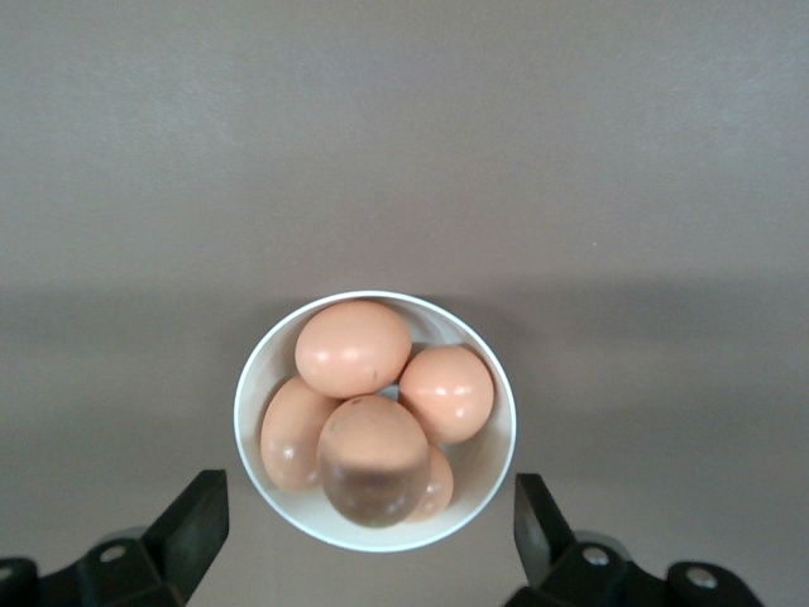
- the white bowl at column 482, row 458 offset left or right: 0.045 m right.
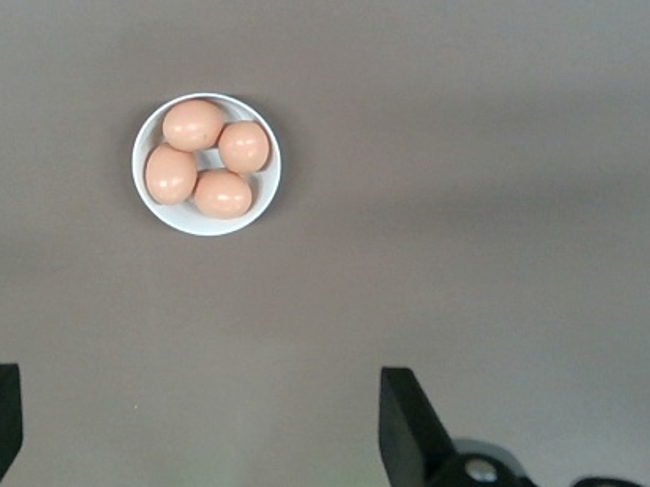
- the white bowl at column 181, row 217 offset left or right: 0.040 m left.
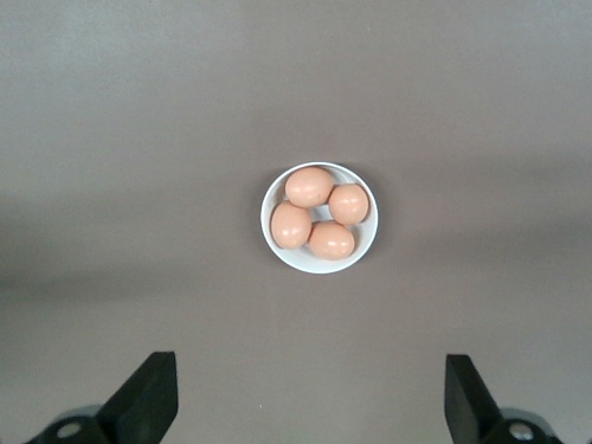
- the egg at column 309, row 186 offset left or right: 0.022 m left.
